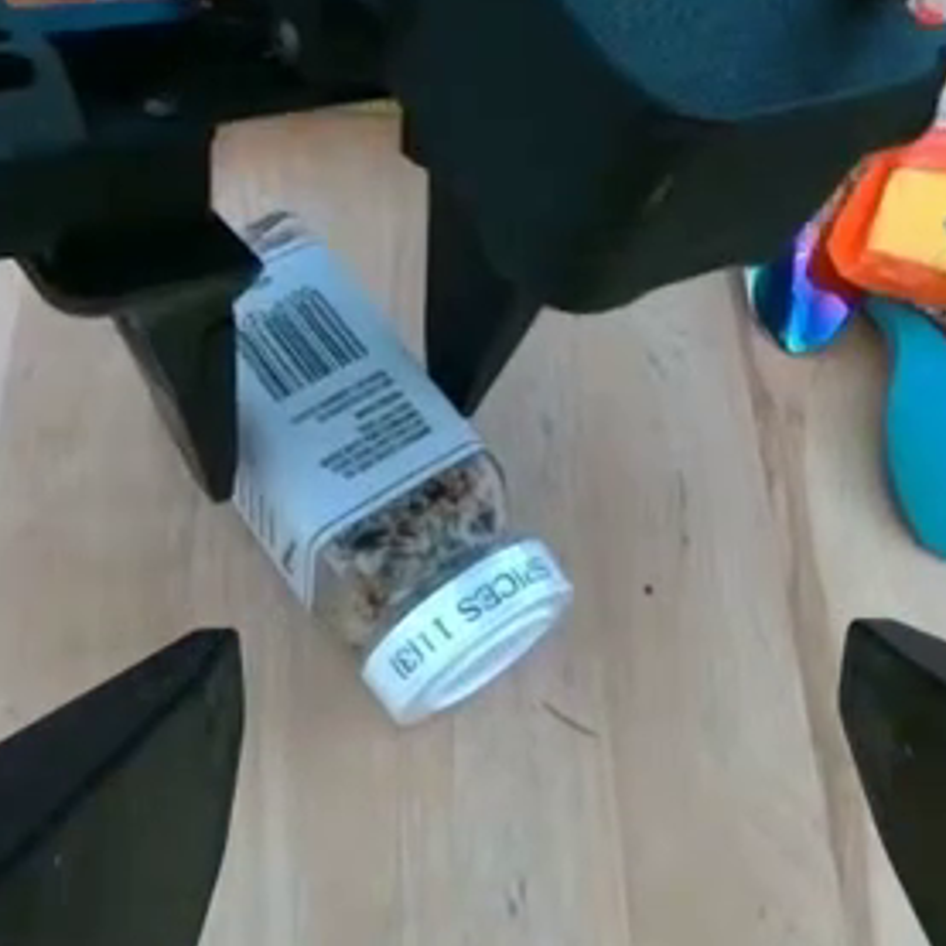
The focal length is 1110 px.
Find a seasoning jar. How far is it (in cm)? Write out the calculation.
Pixel: (367, 486)
Edge pixels: (259, 541), (443, 399)
Apparent size = √((443 − 259)² + (541 − 399)²) = 232 px
Actual size ≈ 4.7 cm
Distance = focal length × actual size / apparent size = 1110 × 4.7 / 232 = 22.5 cm
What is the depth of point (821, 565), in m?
0.27
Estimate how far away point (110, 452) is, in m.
0.26
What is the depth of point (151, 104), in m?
0.15
